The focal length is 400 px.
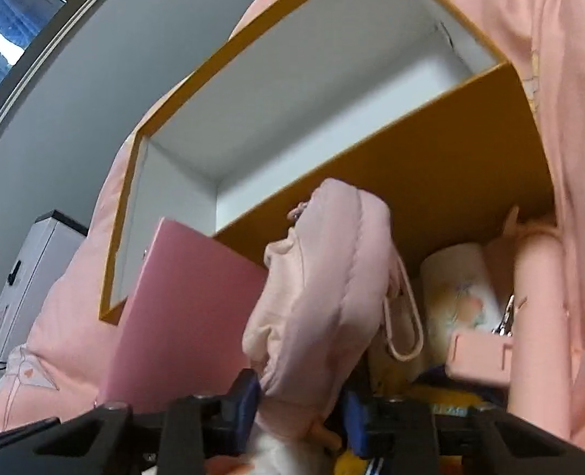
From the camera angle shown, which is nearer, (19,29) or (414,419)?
(414,419)

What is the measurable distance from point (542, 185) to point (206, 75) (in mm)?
287

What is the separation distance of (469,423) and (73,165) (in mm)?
1486

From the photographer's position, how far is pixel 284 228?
19.7 centimetres

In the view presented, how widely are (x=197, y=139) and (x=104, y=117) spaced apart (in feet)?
3.780

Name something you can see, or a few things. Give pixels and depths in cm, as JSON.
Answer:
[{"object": "printed cup", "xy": [459, 298], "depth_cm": 20.7}, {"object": "white cabinet", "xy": [35, 265], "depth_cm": 72.9}, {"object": "pink bottle", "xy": [540, 309], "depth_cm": 15.2}, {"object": "soft pink pouch", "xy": [323, 287], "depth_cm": 11.2}]

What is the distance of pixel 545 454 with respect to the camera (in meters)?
0.060

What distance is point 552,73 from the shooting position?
18.6 centimetres

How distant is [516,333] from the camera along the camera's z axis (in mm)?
159

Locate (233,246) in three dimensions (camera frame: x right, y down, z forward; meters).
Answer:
(-0.031, 0.005, 0.210)

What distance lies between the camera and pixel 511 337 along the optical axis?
6.69 inches

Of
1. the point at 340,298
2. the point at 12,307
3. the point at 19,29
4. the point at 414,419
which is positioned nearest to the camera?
the point at 414,419

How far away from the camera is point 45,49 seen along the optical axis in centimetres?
117.4

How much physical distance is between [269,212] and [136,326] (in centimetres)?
8.0

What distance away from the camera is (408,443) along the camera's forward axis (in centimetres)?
6.9

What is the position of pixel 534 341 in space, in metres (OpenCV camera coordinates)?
(0.101, 0.041, 0.143)

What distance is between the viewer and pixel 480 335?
0.577ft

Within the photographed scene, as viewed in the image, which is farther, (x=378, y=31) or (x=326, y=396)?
(x=378, y=31)
